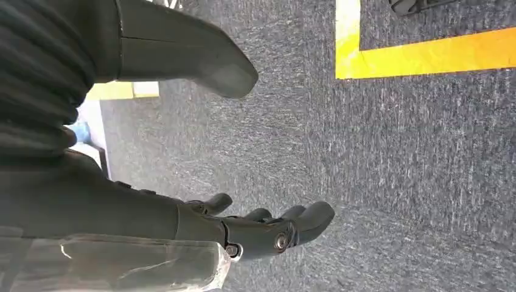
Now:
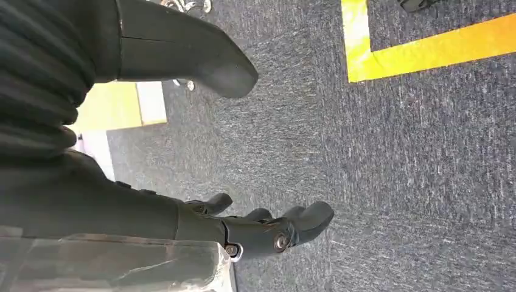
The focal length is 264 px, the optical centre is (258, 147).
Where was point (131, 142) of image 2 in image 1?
[123, 112]
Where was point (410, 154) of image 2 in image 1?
[385, 155]
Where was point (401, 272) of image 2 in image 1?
[365, 263]
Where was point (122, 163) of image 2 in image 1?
[114, 133]
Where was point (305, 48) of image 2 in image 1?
[297, 38]
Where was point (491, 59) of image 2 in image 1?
[469, 73]
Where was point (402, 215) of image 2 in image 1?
[371, 212]
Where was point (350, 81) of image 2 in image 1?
[337, 77]
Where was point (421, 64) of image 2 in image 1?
[404, 69]
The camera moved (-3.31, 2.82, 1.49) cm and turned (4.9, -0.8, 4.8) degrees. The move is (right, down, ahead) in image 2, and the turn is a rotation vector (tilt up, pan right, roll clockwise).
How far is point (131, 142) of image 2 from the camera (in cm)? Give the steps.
Match in image 1: (123, 112)
Lens distortion: small
With the camera's turn undone = (123, 112) rotated by (-4.9, 0.8, -4.8) degrees = (127, 146)
Disparity in x = 127 - 131 = -4 px, too small to triangulate
Depth: about 183.5 cm
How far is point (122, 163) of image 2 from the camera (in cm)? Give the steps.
Match in image 1: (114, 133)
Lens distortion: small
With the camera's turn undone = (114, 133) rotated by (-4.9, 0.8, -4.8) degrees = (119, 167)
Disparity in y = 167 - 163 = 4 px, too small to triangulate
Depth: about 205.3 cm
